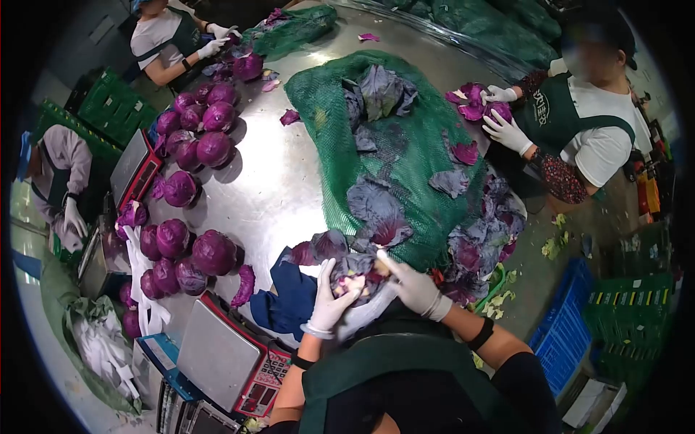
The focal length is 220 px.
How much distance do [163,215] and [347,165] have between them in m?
0.712

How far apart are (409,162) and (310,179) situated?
27.6 cm

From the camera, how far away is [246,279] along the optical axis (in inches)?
21.17

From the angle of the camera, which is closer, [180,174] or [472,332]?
[472,332]

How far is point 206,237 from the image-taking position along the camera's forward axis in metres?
0.468

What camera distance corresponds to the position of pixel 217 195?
0.603m

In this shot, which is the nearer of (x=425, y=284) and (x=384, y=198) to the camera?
(x=425, y=284)

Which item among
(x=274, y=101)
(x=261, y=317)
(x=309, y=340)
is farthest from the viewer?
(x=274, y=101)

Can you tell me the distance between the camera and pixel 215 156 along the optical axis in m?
0.549

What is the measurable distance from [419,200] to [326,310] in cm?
34.5

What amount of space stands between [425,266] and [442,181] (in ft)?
0.763

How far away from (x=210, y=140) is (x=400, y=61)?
65.5 centimetres

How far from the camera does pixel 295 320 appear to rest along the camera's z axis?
1.566 feet

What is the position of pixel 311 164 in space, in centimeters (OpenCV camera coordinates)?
(-11.0, -14.3, 61.9)

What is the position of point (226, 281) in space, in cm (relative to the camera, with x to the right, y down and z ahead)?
(-35.6, 19.6, 55.1)

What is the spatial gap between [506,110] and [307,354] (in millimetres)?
835

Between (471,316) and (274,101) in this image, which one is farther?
(274,101)

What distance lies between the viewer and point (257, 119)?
2.157ft

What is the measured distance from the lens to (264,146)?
63.7cm

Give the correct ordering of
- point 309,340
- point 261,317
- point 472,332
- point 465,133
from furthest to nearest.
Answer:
1. point 465,133
2. point 261,317
3. point 309,340
4. point 472,332

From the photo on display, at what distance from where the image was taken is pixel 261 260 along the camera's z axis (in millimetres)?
554

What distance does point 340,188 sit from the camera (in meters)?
0.551

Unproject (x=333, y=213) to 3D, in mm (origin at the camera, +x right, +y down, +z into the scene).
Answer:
(-42, -1, 542)
